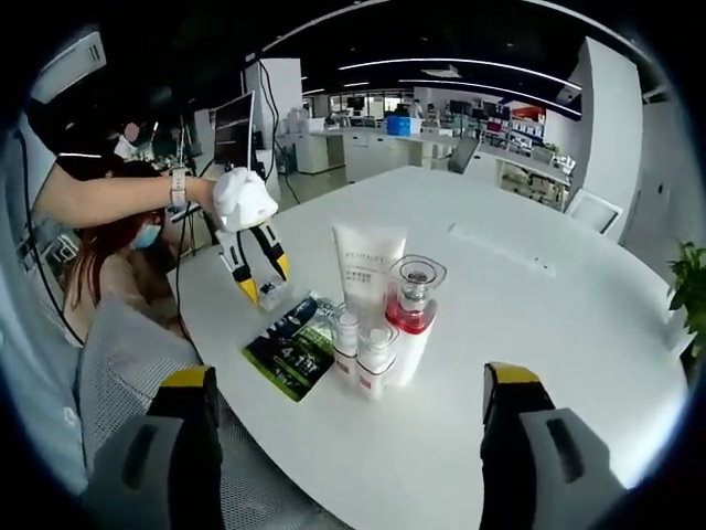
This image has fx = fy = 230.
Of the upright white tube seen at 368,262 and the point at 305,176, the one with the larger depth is the point at 305,176.
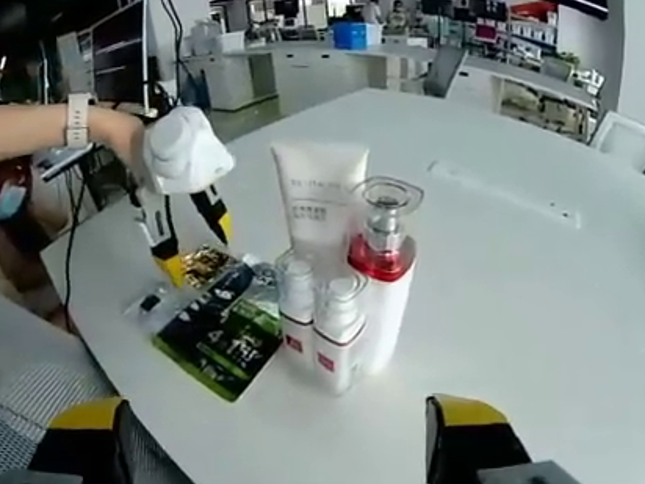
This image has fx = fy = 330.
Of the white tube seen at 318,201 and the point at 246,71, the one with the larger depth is the point at 246,71.
